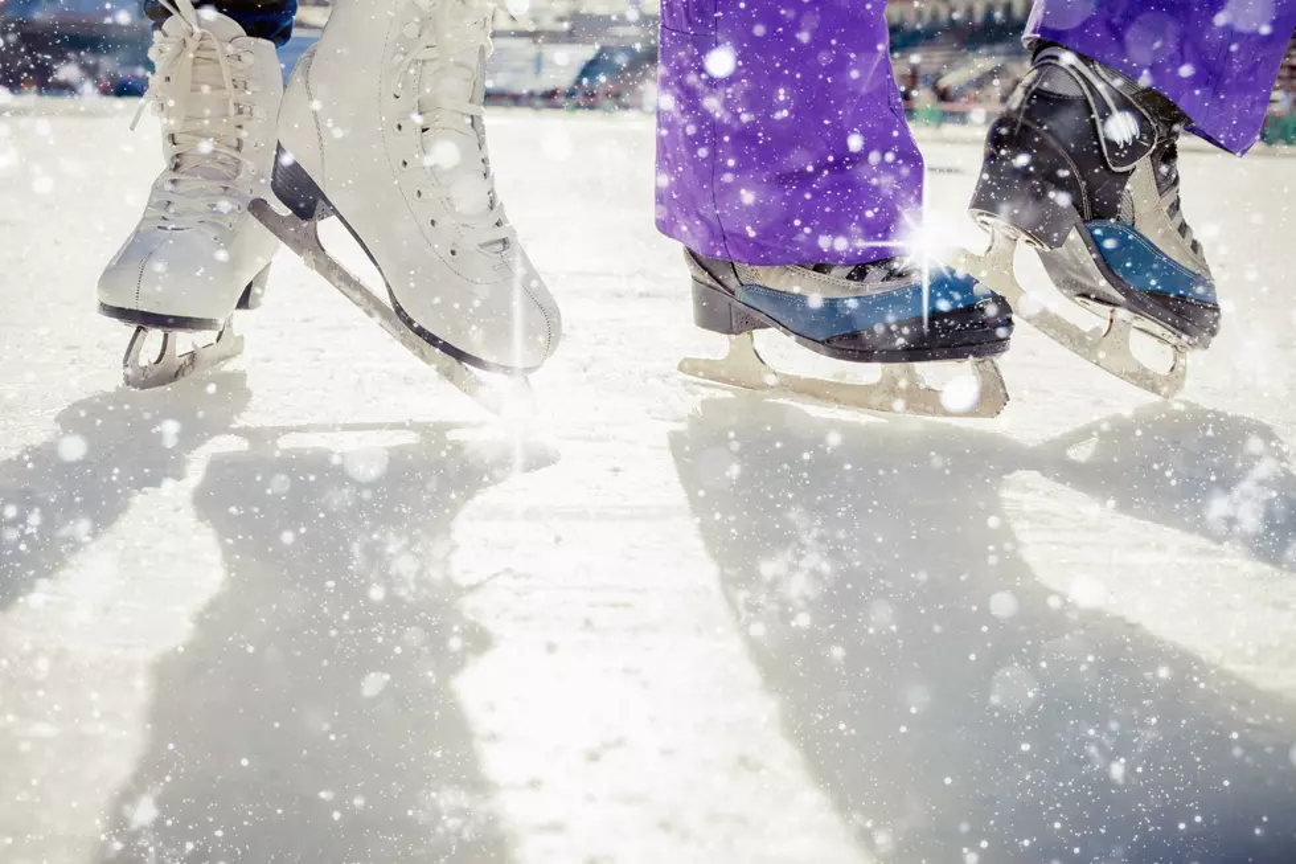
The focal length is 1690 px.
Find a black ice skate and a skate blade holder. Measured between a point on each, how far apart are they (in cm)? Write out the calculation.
Black ice skate: pixel (1096, 215), depth ≈ 138.1 cm
Skate blade holder: pixel (860, 396), depth ≈ 139.4 cm
Offset in the image plane ≈ 24.3 cm
Depth offset = 139.4 - 138.1 = 1.3 cm
Total distance = √(offset in the image plane² + depth offset²) = √(24.3² + 1.3²) = 24.3 cm
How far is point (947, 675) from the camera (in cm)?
100.1
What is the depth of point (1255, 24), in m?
1.35
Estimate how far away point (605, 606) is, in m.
1.06
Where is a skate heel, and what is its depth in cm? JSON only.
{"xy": [1025, 187], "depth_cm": 136.8}
